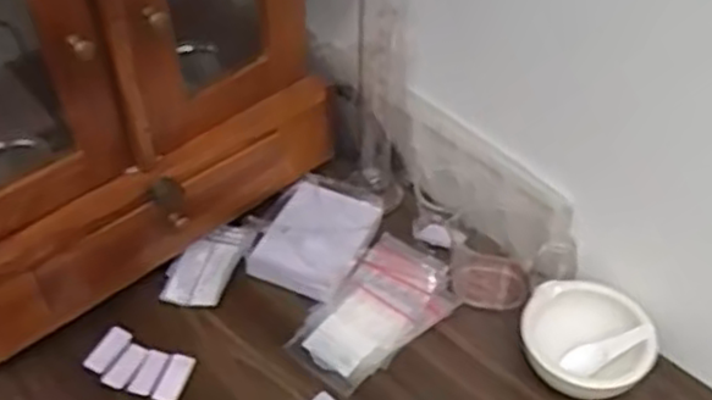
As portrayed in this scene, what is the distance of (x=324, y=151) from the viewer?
80.5 cm

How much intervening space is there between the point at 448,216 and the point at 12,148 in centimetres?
36.6

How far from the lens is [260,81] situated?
72.2 centimetres

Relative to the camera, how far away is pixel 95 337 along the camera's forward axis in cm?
69.1

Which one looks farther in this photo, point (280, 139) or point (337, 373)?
point (280, 139)

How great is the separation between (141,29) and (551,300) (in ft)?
1.247

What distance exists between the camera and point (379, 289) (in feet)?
2.351

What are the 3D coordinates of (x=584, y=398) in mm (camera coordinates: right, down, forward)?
(176, 153, 632)

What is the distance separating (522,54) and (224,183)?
294mm

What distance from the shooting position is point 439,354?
26.71 inches

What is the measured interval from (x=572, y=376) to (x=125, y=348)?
363 mm

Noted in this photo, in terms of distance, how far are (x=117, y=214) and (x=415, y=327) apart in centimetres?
26.2

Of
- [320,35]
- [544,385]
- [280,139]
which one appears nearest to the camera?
[544,385]

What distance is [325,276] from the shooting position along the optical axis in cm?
71.3

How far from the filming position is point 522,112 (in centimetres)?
75.0

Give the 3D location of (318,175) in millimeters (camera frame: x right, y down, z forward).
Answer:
(-37, -25, 807)

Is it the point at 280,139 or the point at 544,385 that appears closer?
the point at 544,385

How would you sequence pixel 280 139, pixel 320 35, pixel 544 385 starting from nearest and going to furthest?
pixel 544 385 → pixel 280 139 → pixel 320 35

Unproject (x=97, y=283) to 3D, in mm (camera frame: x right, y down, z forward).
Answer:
(-217, 70, 687)

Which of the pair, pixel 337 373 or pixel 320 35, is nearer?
pixel 337 373

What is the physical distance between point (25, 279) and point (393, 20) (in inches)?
14.20

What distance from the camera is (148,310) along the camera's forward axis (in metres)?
0.708

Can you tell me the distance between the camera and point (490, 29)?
746 millimetres
